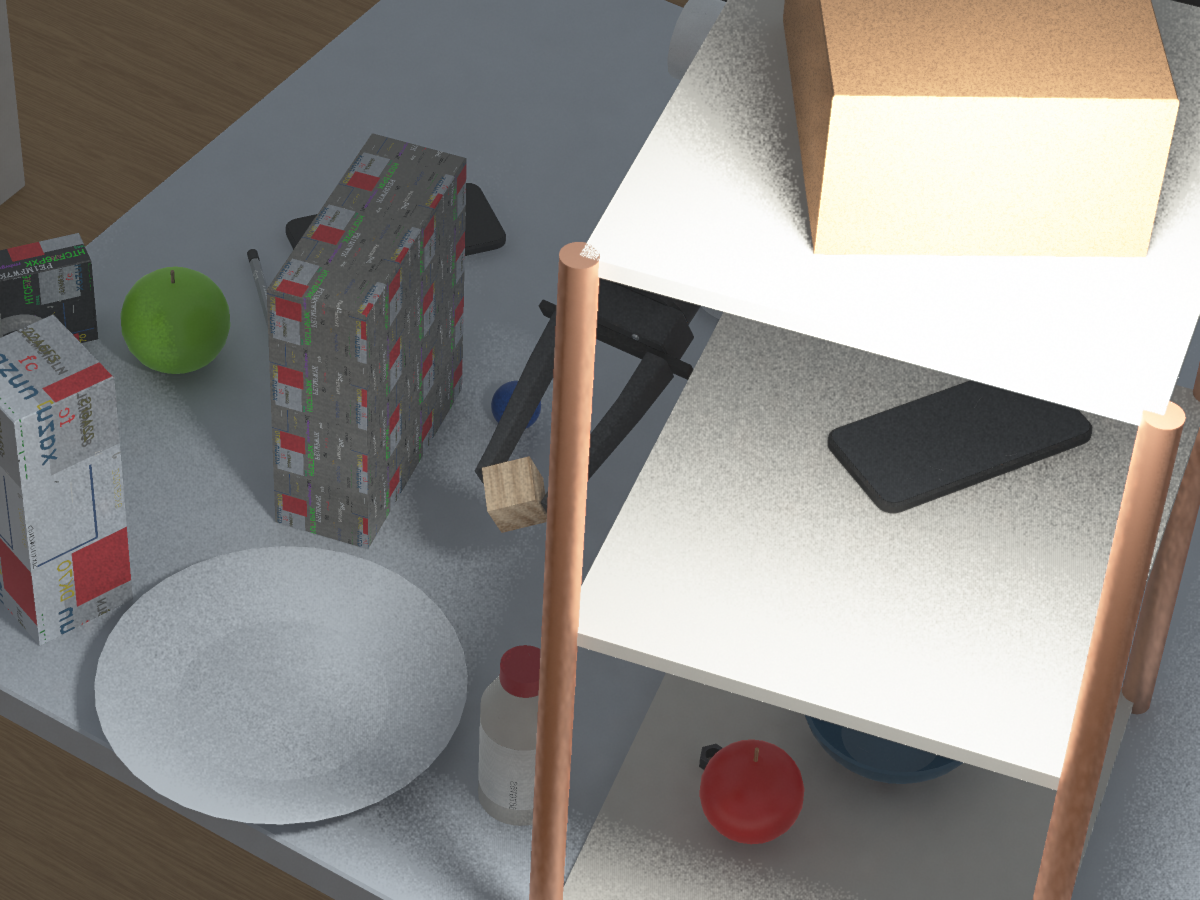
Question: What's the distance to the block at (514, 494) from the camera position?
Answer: About 1.94 m.

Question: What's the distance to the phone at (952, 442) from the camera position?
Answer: About 1.79 m.

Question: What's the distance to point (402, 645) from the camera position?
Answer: About 2.02 m.

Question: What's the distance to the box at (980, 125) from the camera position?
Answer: About 1.46 m.

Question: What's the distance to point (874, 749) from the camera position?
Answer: About 1.97 m.

